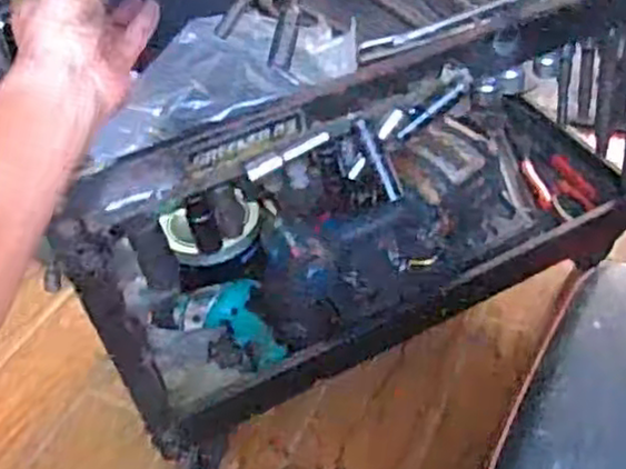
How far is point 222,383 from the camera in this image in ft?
3.031

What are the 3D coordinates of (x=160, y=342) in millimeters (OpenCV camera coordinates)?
(-176, 124, 963)

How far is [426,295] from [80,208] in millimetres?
461

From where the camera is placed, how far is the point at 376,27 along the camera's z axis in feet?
2.677

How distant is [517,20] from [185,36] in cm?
31.5

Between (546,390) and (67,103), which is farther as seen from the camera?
(546,390)

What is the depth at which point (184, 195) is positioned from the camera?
0.678m

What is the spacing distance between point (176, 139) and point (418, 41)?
0.809ft

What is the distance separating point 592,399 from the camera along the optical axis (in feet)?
1.592

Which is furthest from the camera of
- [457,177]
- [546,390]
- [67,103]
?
[457,177]

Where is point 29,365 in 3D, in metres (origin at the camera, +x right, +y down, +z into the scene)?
(-0.377, 0.171, 1.126)

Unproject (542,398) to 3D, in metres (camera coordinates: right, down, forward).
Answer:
(0.148, 0.105, 0.499)

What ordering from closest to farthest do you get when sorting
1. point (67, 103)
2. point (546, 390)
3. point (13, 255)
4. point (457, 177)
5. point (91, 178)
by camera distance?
1. point (13, 255)
2. point (67, 103)
3. point (546, 390)
4. point (91, 178)
5. point (457, 177)

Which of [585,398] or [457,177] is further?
[457,177]

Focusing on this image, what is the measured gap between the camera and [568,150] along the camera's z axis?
3.584ft

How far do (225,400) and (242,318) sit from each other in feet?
0.303

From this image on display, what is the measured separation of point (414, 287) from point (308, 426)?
0.665 feet

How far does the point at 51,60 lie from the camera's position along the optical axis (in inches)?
17.54

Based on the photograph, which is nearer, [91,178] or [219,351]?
[91,178]

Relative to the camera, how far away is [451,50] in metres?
0.702

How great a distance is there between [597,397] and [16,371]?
857 millimetres

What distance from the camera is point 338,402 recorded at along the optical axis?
94.8 centimetres

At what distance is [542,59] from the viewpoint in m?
0.779
